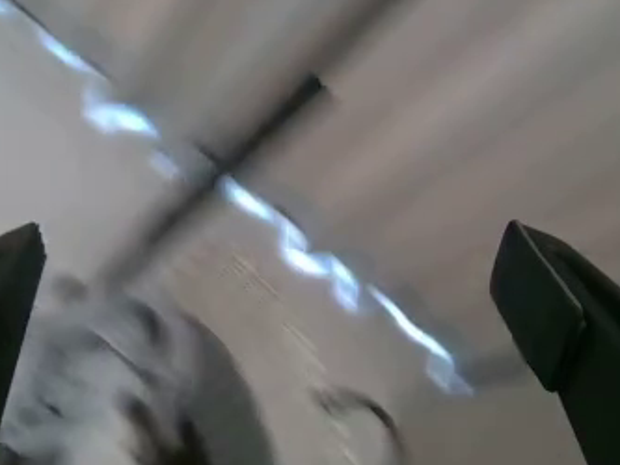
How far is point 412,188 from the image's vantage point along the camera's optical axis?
4.972 feet

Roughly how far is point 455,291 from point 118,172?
976 millimetres

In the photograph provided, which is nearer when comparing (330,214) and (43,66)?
(43,66)

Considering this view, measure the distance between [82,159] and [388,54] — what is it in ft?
2.21

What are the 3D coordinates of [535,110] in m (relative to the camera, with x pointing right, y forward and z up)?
(0.455, 1.323, 0.249)

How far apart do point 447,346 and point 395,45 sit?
0.68 m

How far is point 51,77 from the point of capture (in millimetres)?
1285

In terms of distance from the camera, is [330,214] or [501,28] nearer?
[501,28]

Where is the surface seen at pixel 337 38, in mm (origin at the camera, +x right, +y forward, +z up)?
(52, 1258, 393)

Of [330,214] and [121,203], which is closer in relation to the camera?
[121,203]

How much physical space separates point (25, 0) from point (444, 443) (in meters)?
1.31

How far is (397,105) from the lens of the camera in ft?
4.40

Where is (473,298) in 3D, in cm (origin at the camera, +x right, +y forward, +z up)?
(44.8, 175.1, -18.6)

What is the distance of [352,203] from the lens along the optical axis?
157.1cm

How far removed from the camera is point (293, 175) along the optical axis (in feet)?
4.98

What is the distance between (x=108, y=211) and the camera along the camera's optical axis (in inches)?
48.92

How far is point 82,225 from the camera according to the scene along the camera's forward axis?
1.17 metres

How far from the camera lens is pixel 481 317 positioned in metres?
1.46

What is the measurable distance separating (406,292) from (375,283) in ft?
0.31

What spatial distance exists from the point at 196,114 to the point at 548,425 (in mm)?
999

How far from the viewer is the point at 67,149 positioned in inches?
48.49
